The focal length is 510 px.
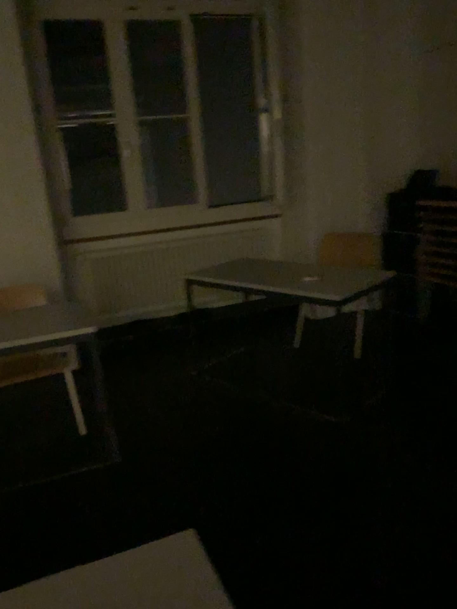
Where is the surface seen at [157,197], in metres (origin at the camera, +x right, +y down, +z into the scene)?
(-0.60, -0.86, 4.38)

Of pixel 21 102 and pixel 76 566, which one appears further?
pixel 21 102

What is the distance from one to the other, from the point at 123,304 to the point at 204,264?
30.7 inches

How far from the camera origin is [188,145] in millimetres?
4359

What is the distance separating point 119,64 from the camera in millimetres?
4004

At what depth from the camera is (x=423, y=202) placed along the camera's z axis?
12.0 feet

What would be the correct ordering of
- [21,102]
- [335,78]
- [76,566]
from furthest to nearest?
[335,78] > [21,102] > [76,566]

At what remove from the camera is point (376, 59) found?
14.0 feet

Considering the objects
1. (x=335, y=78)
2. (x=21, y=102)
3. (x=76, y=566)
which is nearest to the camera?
(x=76, y=566)

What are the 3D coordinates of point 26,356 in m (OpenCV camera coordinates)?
(-1.02, 0.30, 2.59)

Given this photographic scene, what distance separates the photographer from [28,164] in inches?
138

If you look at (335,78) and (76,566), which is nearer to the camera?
(76,566)

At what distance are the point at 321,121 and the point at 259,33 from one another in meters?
0.84

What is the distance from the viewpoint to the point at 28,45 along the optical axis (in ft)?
12.1

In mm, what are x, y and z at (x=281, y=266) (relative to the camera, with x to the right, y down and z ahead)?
(359, -211, 3420)

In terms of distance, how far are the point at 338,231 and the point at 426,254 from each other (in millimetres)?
940

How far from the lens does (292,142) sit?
169 inches

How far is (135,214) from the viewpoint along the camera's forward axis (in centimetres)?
433

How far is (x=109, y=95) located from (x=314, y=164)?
175 cm

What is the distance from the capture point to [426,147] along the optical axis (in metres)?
4.32

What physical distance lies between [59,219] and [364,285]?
2459 mm

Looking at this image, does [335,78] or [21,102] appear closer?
[21,102]

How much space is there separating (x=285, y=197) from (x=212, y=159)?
73 cm
